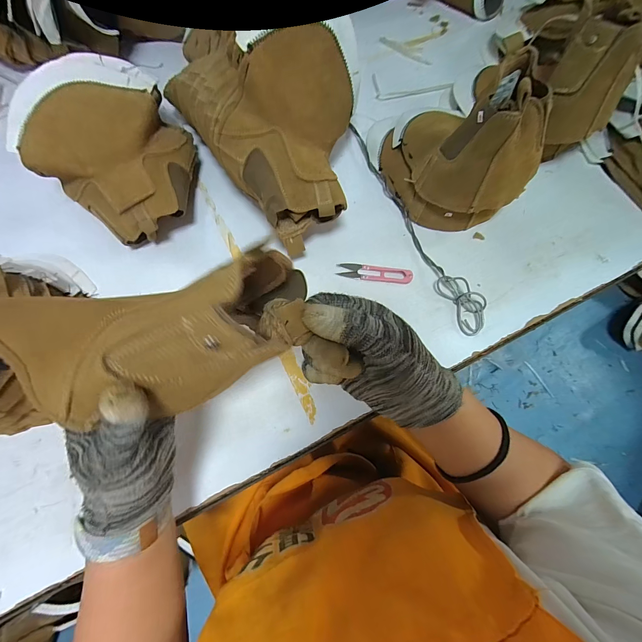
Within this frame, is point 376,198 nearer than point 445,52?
Yes

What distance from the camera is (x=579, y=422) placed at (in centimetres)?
115.1

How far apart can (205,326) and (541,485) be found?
11.95 inches

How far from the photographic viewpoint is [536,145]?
1.227 ft

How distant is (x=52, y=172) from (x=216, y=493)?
0.452 meters

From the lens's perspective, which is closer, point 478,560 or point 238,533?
point 478,560

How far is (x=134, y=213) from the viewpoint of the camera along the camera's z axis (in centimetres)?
42.2

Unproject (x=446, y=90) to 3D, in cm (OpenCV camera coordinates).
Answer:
(22.9, -42.1, 58.8)

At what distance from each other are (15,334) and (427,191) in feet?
1.423

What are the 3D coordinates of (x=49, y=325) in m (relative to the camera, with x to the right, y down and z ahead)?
(-0.162, 0.003, 0.191)

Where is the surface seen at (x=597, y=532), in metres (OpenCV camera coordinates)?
(0.195, 0.149, 0.227)

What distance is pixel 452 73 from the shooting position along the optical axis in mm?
612

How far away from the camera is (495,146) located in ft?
1.141

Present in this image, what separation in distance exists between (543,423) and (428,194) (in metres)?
1.123

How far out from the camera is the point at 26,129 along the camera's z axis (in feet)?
1.328

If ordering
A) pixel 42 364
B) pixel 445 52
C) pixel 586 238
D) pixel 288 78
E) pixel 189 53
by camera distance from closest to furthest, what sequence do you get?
pixel 42 364 → pixel 288 78 → pixel 586 238 → pixel 189 53 → pixel 445 52

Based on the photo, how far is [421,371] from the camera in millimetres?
224

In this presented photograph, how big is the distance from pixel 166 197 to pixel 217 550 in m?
0.500

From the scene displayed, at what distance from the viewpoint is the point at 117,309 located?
200mm

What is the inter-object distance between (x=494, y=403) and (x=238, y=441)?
3.771 ft

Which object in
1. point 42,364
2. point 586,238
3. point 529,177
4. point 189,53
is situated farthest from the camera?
point 189,53

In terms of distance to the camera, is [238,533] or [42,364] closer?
[42,364]

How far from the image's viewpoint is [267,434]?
1.205ft
